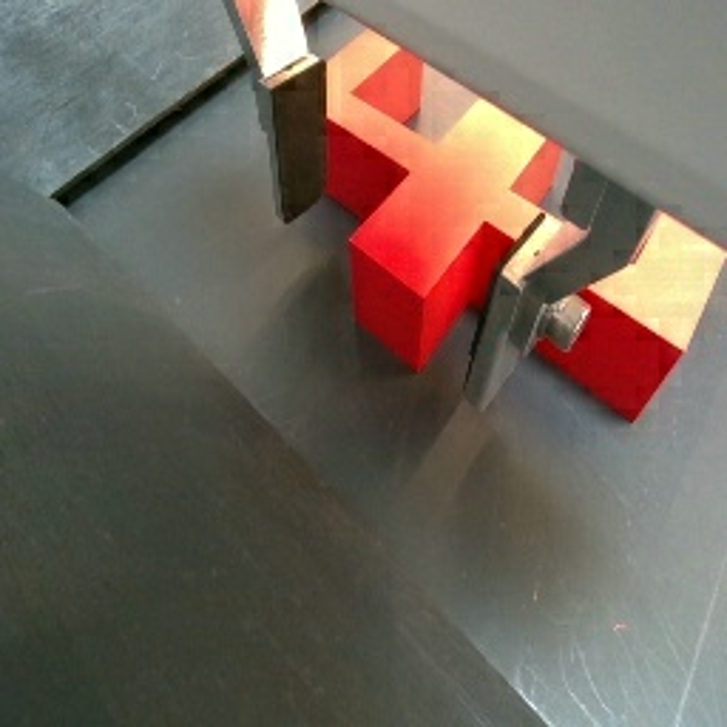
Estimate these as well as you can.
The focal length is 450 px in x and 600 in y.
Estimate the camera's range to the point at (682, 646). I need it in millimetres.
115 mm

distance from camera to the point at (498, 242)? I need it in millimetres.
146 mm

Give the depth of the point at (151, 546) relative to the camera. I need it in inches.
3.1 in

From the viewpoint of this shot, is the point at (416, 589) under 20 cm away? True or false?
true

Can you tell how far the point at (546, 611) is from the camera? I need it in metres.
0.120 m

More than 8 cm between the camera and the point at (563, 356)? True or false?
true

